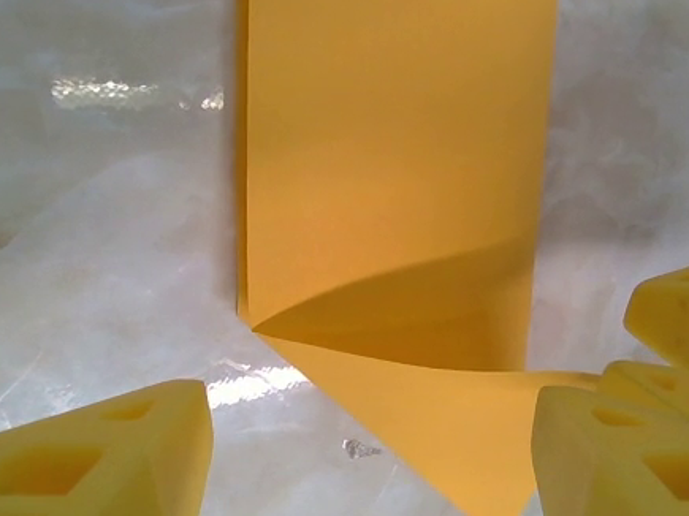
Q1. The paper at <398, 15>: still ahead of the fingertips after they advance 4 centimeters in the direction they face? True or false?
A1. true

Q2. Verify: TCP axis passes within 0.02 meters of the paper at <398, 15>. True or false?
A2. false

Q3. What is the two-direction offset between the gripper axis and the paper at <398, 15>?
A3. right: 0.6 centimeters, up: 4.3 centimeters

